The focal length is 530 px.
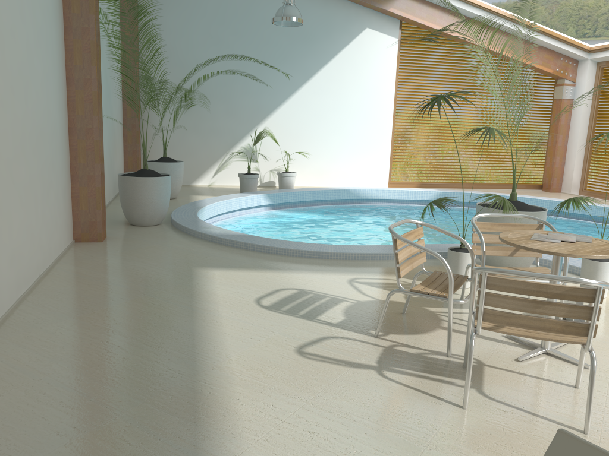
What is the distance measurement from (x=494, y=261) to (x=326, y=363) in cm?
272

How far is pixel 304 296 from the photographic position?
4.24 metres

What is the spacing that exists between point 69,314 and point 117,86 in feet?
22.4

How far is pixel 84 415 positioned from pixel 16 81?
2.62m

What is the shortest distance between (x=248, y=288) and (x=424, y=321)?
4.83 ft

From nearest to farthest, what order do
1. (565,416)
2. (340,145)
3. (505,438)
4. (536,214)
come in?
(505,438) < (565,416) < (536,214) < (340,145)

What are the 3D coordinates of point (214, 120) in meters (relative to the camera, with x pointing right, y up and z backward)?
(-1.86, 2.24, -10.93)

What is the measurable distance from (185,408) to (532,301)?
1.73 metres

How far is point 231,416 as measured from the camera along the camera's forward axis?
247cm

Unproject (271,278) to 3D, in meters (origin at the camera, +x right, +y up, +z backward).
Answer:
(-0.29, -0.45, -4.70)

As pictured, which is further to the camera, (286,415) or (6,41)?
(6,41)

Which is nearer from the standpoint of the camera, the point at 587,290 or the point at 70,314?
the point at 587,290

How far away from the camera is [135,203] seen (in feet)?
21.5

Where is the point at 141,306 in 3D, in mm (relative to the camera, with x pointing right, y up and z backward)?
(-1195, -577, -3860)

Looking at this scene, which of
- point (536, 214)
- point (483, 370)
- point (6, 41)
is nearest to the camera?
point (483, 370)

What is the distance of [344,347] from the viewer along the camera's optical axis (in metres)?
3.30

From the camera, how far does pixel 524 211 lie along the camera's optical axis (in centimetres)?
497

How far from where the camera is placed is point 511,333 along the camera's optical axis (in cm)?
268

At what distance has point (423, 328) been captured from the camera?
367 centimetres

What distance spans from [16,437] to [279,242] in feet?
12.2

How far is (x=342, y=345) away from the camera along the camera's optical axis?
10.9ft

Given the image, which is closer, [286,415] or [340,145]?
[286,415]

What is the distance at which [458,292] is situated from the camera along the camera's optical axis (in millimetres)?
4510
